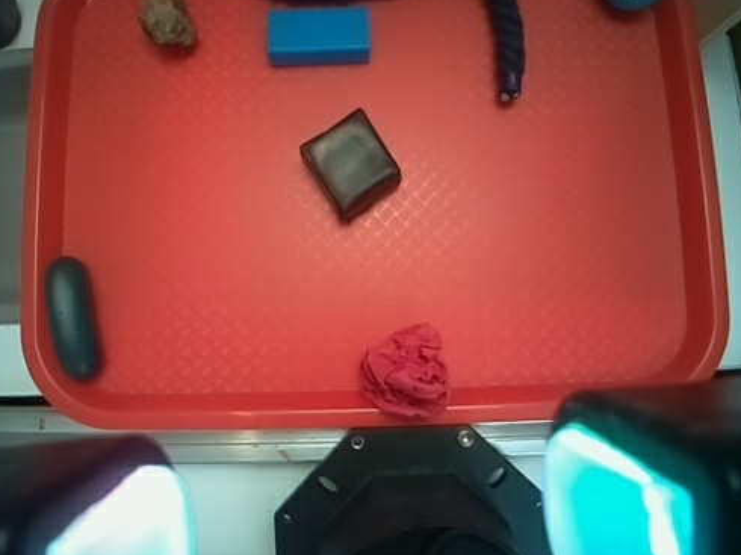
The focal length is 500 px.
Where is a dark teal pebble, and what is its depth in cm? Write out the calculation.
Position in the image: (71, 315)
Endpoints: (62, 259), (82, 380)
Size in the image = sqrt((82 - 62)^2 + (380 - 259)^2) = 123 px
Actual size ≈ 6.7 cm
Depth = focal length * actual size / size in the image = 500 * 6.7 / 123 = 27.2 cm
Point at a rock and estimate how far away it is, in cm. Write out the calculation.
Position in the image: (168, 18)
Endpoints: (145, 31), (189, 15)
Size in the image = sqrt((189 - 145)^2 + (31 - 15)^2) = 47 px
Actual size ≈ 2.7 cm
Depth = focal length * actual size / size in the image = 500 * 2.7 / 47 = 28.7 cm
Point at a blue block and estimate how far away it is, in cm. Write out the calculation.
Position in the image: (316, 35)
Endpoints: (267, 38), (371, 34)
Size in the image = sqrt((371 - 267)^2 + (38 - 34)^2) = 104 px
Actual size ≈ 6.0 cm
Depth = focal length * actual size / size in the image = 500 * 6.0 / 104 = 28.8 cm
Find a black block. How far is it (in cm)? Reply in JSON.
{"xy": [351, 161], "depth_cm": 26.4}
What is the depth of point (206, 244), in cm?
28.1
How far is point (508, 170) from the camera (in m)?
0.29
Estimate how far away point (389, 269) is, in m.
0.28
